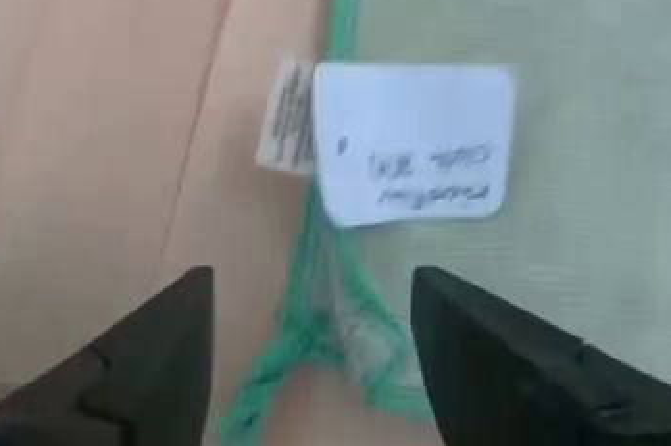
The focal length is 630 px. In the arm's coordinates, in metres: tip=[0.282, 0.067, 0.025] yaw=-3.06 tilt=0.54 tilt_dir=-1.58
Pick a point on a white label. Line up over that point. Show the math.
White label: at (416, 139)
Spot straight below the gripper: (289, 288)
Error right in the image ~ 0.031 m
Error up in the image ~ 0.037 m
Image right, in the arm's axes = (cos(yaw), sin(yaw)) = (cos(-3.06), sin(-3.06)) = (-0.997, -0.082)
Image up, in the arm's axes = (-sin(yaw), cos(yaw)) = (0.082, -0.997)
Move = error right * image right + error up * image up = 0.031 * (-0.997, -0.082) + 0.037 * (0.082, -0.997) = (-0.028, -0.039) m
New position = tip + move = (0.282, 0.067) + (-0.028, -0.039) = (0.254, 0.028) m
Length of the move = sqrt((-0.028)**2 + (-0.039)**2) = 0.048 m
Lined up to begin with (within 0.02 m)? 0.048 >= 0.02, so no
